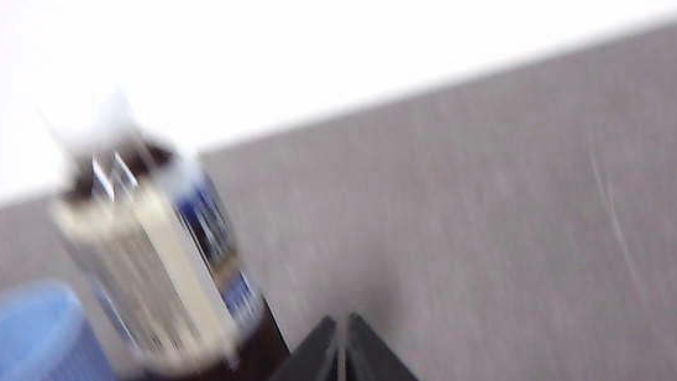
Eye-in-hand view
1. Does the dark bottle @ column 162, row 262 appear on the right-hand side relative to the gripper?
No
2. Please estimate how far the dark bottle @ column 162, row 262 lies ahead of the gripper tips along its pointing axis. Reply in plain English.
Still 8.7 cm.
